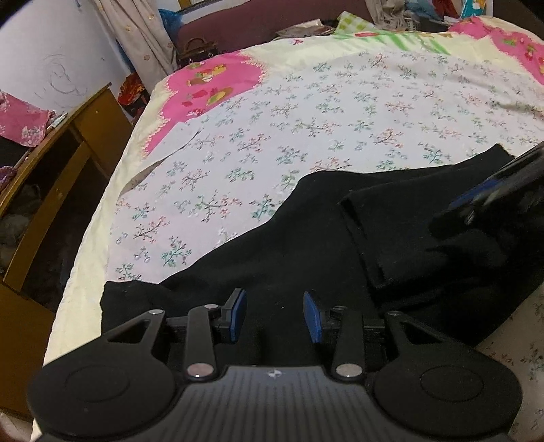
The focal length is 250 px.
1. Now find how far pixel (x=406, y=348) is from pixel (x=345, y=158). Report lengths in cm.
28.4
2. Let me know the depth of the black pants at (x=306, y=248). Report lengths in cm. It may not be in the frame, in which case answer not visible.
23.8
